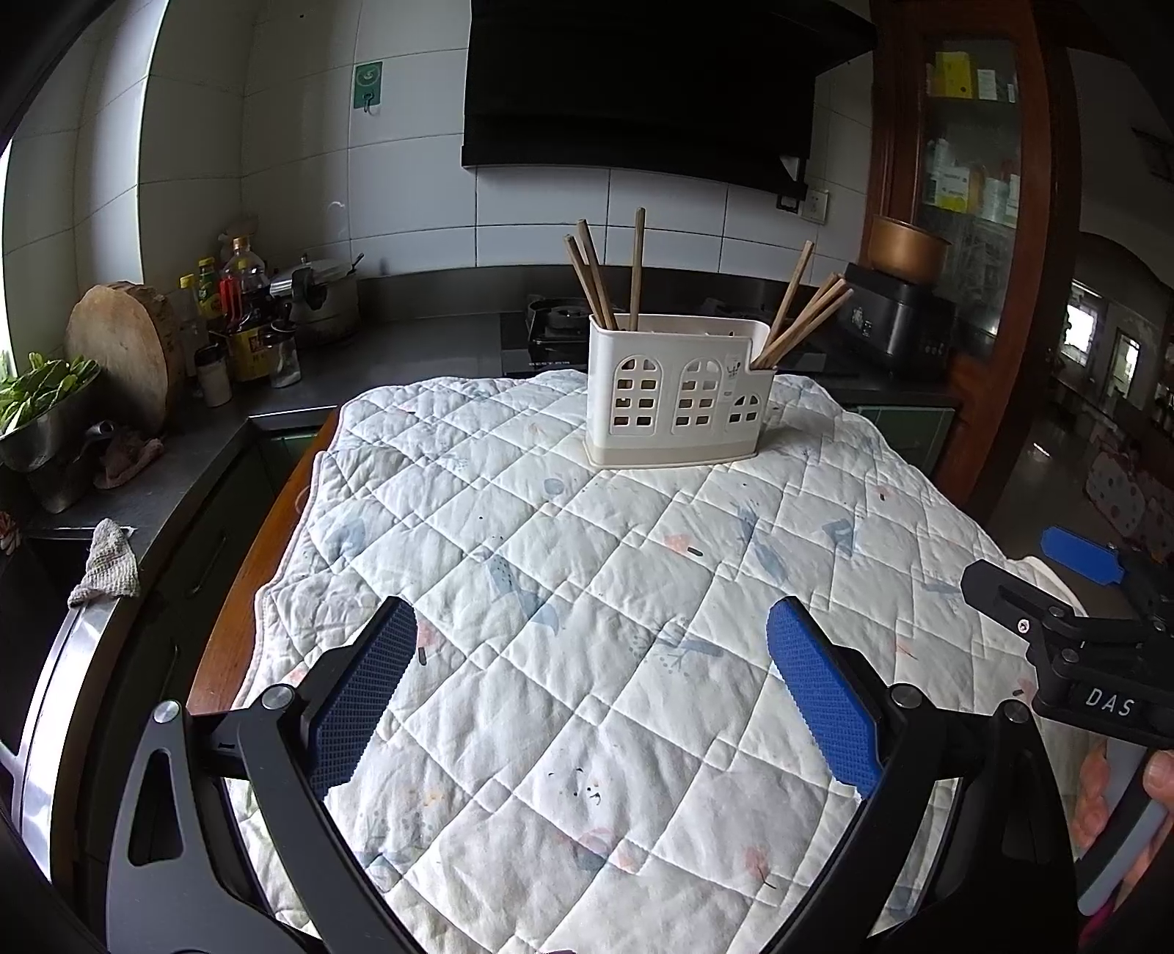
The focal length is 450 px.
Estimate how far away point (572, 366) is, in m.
0.757
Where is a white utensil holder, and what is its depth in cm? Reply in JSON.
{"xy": [674, 392], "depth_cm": 42.2}
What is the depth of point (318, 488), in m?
0.403
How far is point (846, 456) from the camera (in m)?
0.509
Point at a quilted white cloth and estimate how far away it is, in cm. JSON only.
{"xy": [596, 766], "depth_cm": 20.9}
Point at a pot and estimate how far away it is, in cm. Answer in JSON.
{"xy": [902, 249], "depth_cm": 79.2}
